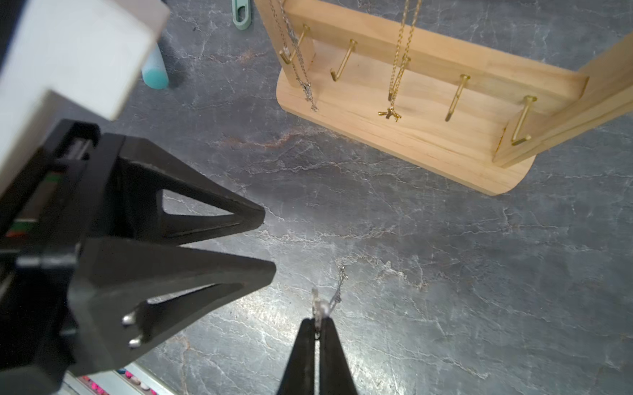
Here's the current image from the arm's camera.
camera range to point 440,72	17 centimetres
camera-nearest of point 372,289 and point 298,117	point 372,289
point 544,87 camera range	14 centimetres
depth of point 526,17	24 centimetres
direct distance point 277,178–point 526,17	29 centimetres
